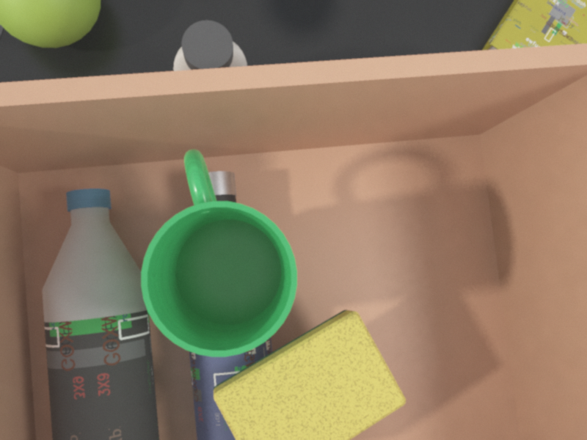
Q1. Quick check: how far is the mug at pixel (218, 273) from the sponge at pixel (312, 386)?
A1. 9.8 cm.

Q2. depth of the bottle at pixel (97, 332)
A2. 36.6 cm.

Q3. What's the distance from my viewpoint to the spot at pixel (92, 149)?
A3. 38.7 cm.

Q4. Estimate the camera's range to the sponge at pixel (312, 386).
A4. 36.3 cm.

